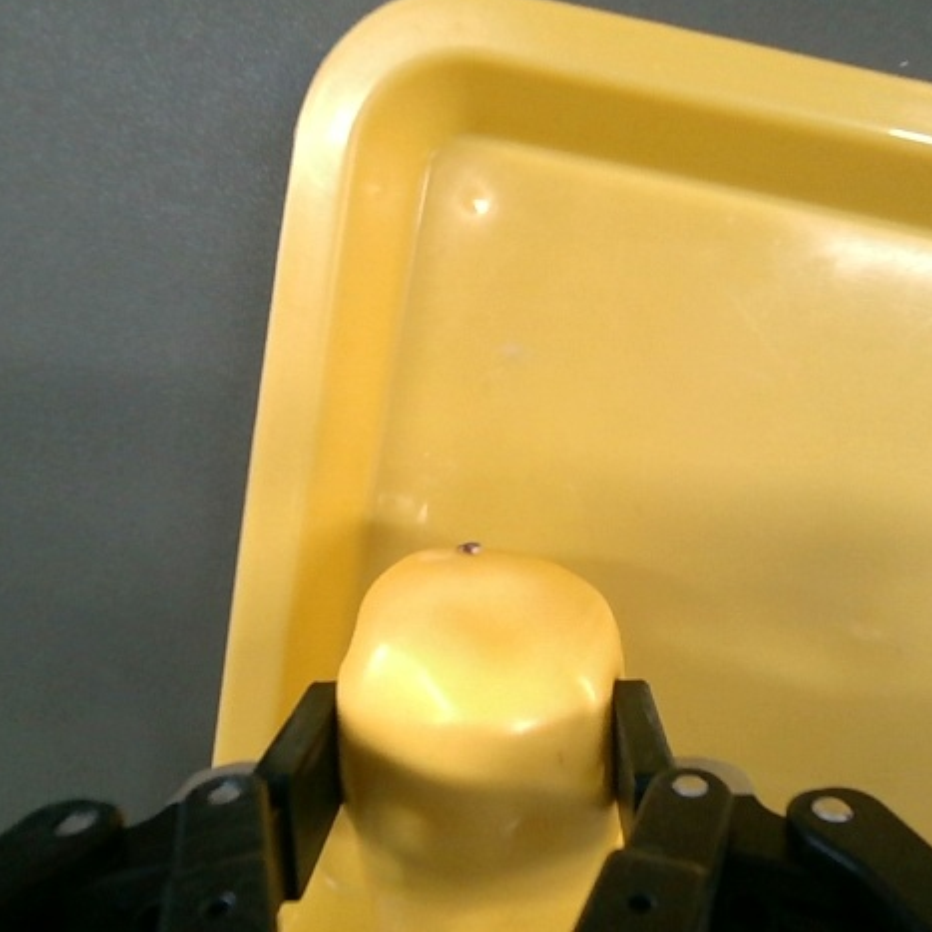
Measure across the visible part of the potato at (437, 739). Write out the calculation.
Actual span ≈ 4.9 cm
Edges: (340, 741), (610, 738)
Apparent span = √((610 − 340)² + (741 − 738)²) = 270 px
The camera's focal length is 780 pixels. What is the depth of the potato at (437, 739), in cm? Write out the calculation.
Depth = focal length × actual span ÷ apparent span = 780 × 4.9 ÷ 270 = 14.2 cm
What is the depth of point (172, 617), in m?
0.211
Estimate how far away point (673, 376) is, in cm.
19.5
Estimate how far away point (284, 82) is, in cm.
18.7
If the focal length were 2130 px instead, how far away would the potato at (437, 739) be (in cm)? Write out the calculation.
Depth = focal length × actual span ÷ apparent span = 2130 × 4.9 ÷ 270 = 38.7 cm
